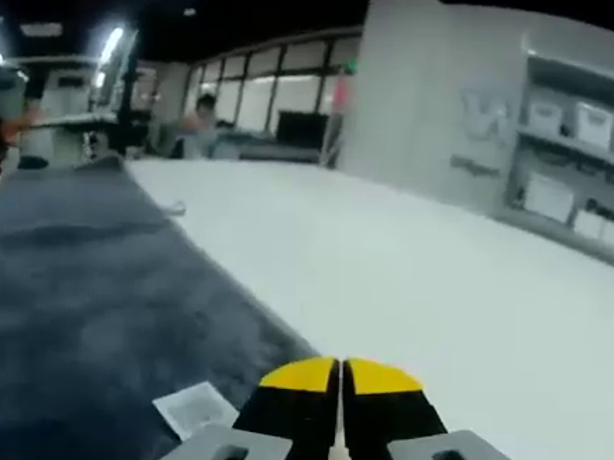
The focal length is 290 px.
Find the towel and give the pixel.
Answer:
(64, 294)

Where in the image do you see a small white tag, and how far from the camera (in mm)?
(196,410), 109 mm

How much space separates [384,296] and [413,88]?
2776 mm

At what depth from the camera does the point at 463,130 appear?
2.285 meters

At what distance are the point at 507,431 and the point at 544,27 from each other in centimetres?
312.0

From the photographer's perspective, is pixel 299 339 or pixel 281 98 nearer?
pixel 299 339

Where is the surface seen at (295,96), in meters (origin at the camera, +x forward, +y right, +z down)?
(4.154, -0.207, -2.007)

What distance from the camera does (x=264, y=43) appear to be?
4177 millimetres

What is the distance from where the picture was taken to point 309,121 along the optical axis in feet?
12.089

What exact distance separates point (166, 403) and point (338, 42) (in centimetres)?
439.6

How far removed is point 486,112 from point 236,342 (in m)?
2.756

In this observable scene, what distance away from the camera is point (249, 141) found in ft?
8.539

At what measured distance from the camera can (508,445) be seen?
0.102 m

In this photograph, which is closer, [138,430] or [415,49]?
[138,430]

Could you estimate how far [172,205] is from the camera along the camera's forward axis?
406 millimetres

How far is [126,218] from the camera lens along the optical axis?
0.326 metres

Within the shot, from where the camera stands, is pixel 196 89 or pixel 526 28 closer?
pixel 526 28

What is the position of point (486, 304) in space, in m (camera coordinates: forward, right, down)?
(0.262, 0.186, 0.080)

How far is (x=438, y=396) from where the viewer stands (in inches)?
5.71
